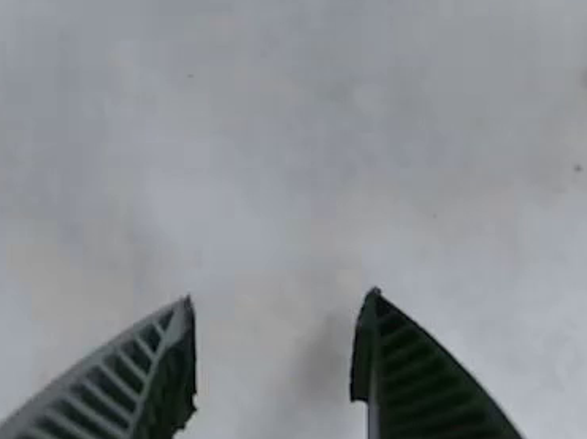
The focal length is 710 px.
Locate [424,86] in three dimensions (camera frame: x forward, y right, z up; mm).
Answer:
(165, 30, 30)

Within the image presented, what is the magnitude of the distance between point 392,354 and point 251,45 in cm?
9.1

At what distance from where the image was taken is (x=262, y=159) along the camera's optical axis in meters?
0.174

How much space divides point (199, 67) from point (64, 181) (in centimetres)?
4.8

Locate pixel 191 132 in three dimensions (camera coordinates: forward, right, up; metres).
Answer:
(0.178, -0.026, 0.022)

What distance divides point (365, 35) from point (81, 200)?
84 mm

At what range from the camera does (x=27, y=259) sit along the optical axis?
0.190 m

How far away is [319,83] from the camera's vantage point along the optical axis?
0.171 m

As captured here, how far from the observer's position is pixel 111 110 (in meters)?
0.184

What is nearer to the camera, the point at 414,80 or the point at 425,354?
the point at 425,354

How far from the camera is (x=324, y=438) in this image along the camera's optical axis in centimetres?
16.9

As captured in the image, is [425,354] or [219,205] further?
[219,205]

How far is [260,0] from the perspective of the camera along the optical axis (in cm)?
17.6

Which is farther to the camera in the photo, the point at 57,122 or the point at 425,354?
the point at 57,122

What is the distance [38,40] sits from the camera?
0.626 ft

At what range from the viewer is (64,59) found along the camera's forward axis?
189mm

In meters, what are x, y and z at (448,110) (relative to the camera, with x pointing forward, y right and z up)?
(0.164, 0.035, 0.025)

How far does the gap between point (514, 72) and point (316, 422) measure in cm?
9.1

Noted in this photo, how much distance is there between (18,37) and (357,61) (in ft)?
0.312

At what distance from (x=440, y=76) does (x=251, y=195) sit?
0.170 ft

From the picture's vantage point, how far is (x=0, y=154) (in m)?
0.192
